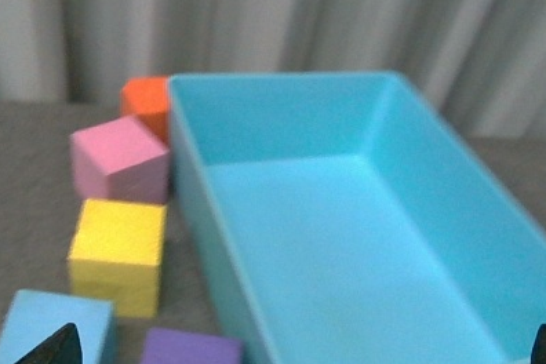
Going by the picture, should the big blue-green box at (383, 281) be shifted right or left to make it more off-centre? right
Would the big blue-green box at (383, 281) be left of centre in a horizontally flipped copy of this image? yes
